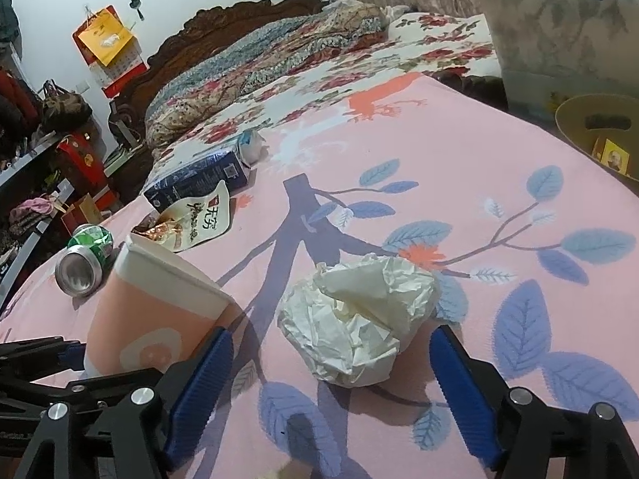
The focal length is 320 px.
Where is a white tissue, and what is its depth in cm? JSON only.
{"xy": [349, 319], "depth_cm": 11.7}
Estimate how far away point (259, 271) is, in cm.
22.0
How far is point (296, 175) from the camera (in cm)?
31.6
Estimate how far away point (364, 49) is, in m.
1.234
